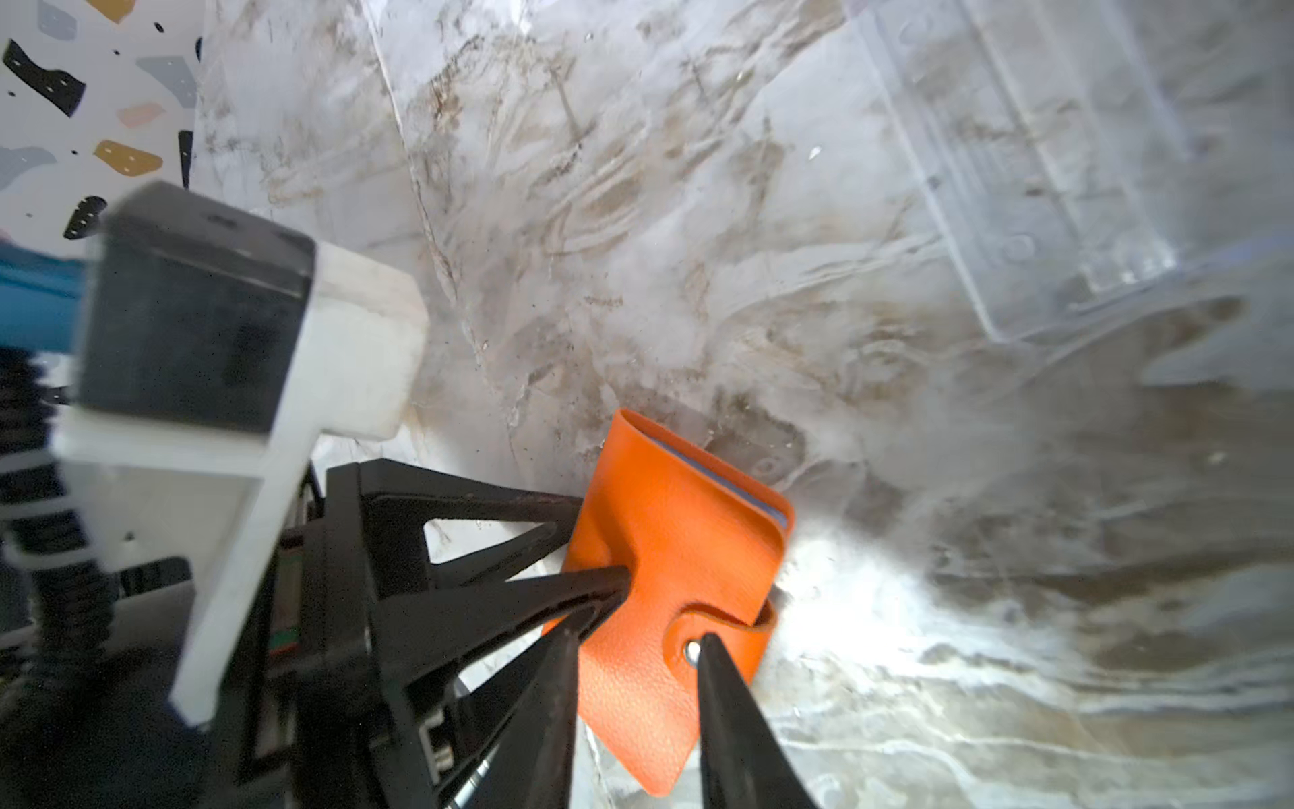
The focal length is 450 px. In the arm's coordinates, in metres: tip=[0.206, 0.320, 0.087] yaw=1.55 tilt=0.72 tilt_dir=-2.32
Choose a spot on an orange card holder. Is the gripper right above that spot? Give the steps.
Orange card holder: at (680, 518)
Where the gripper would land: (730, 573)
Offset right in the picture ≈ -0.016 m
Offset up in the picture ≈ 0.015 m
Picture right, in the arm's axes = (cos(yaw), sin(yaw)) = (cos(1.55), sin(1.55)) = (0.021, 1.000)
Picture up, in the arm's axes = (-sin(yaw), cos(yaw)) = (-1.000, 0.021)
Move = offset right × picture right + offset up × picture up = -0.016 × (0.021, 1.000) + 0.015 × (-1.000, 0.021) = (-0.015, -0.016) m
Target = tip + move = (0.206, 0.320) + (-0.015, -0.016) = (0.191, 0.304) m
Length of the move = √((-0.015)² + (-0.016)²) = 0.022 m
Lined up (within 0.02 m)? 0.022 ≥ 0.02, so no
